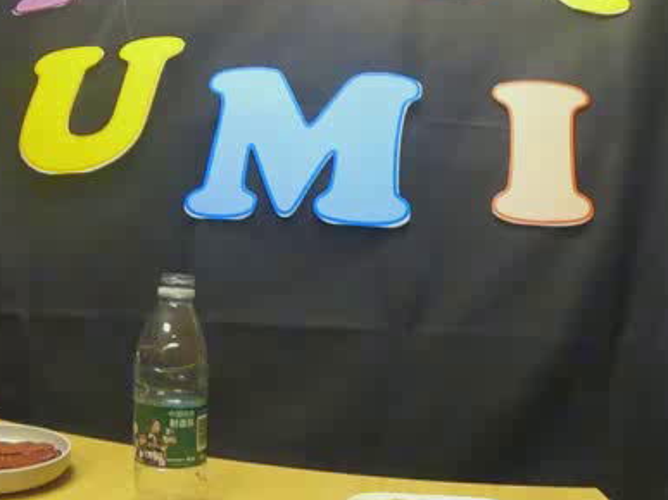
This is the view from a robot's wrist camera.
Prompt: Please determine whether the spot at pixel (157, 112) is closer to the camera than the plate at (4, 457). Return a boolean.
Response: false

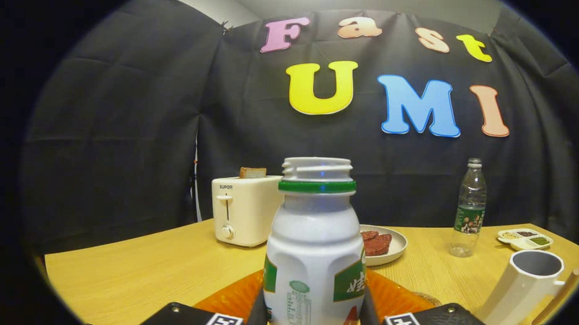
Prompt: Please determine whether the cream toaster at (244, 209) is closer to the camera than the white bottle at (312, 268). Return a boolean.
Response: false

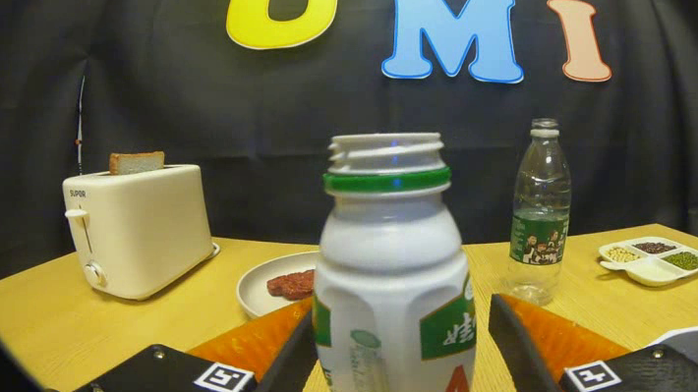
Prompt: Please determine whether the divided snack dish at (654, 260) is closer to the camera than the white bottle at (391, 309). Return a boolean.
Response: false

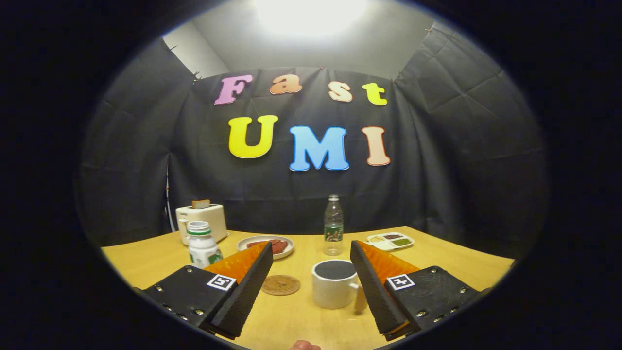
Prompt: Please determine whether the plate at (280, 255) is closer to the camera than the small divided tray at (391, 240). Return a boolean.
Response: true

